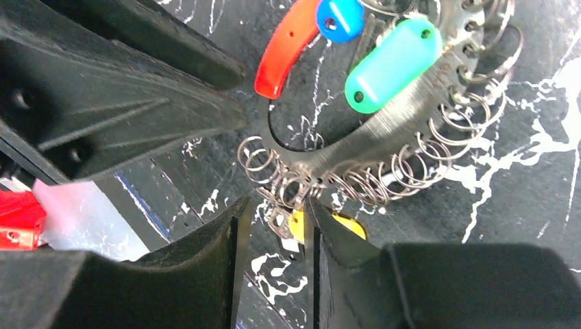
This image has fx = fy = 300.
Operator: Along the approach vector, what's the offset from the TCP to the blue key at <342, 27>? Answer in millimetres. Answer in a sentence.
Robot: Along the tool axis, the blue key at <342, 27> sits beyond the tool tip by 55 millimetres.
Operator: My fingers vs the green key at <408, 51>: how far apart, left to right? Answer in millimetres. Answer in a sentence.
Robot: Measured sideways from the fingers, the position of the green key at <408, 51> is 58 millimetres to the right.
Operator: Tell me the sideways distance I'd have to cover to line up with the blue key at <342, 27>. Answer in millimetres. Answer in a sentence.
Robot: The left/right displacement of the blue key at <342, 27> relative to the tool tip is 32 millimetres to the right.
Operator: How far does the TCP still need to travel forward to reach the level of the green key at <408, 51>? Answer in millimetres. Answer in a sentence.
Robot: The fingertips would draw even with the green key at <408, 51> after a forward move of 34 millimetres.
